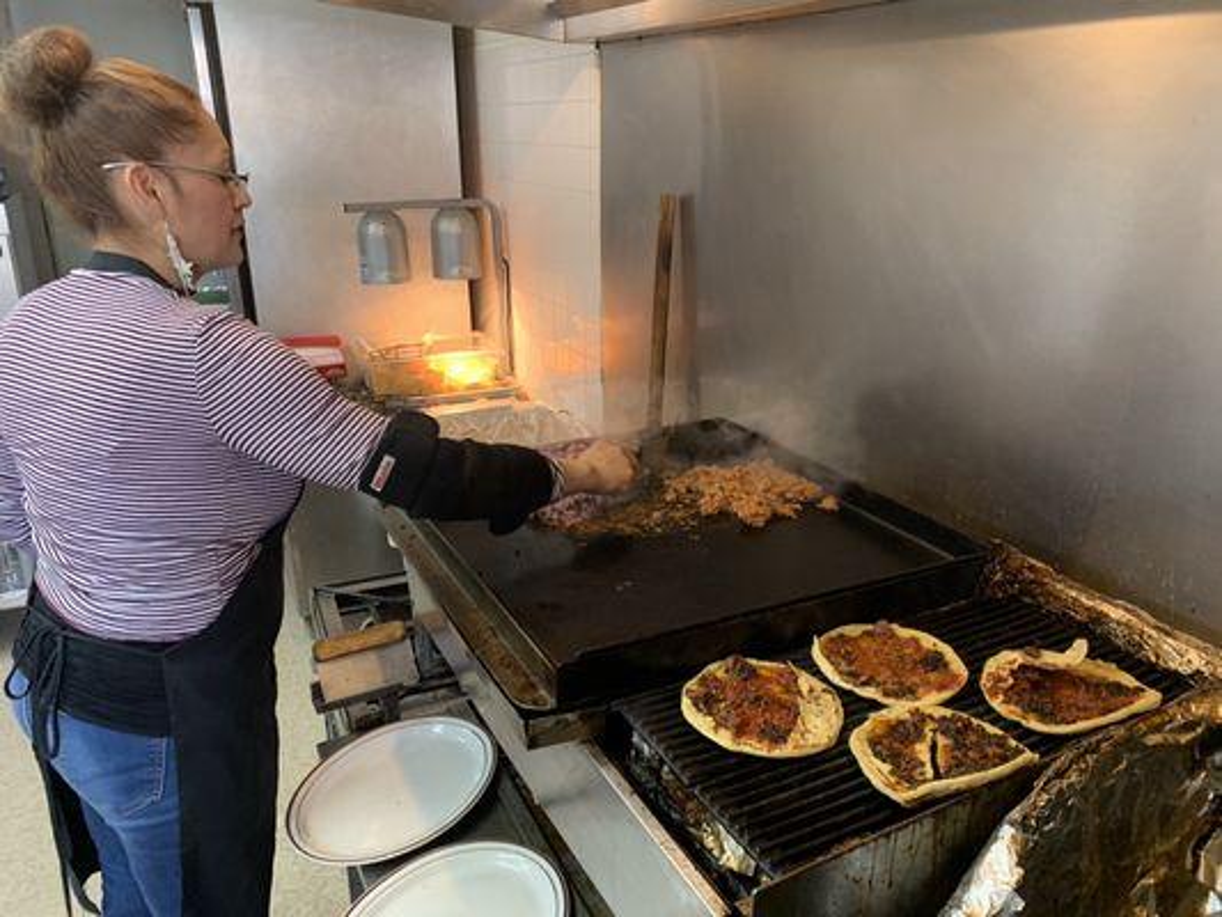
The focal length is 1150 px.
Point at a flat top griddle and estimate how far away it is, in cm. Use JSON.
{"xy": [698, 576], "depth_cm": 129.6}
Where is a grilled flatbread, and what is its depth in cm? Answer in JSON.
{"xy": [931, 753], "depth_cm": 103.6}
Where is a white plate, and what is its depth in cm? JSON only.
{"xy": [390, 792], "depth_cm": 147.3}
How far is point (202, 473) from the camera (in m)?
1.195
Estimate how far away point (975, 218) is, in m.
1.323
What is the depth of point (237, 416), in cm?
114.1
